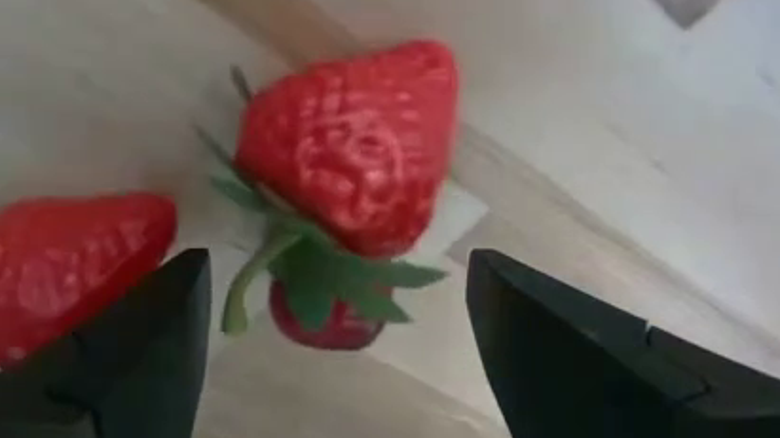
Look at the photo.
Input: the 3d offset from hand to the small red toy strawberry near (350, 143) in hand frame
Measure in inches. Reply in plain English.
Output: Estimate: 0.2 inches to the left, 1.2 inches up and 0.8 inches back.
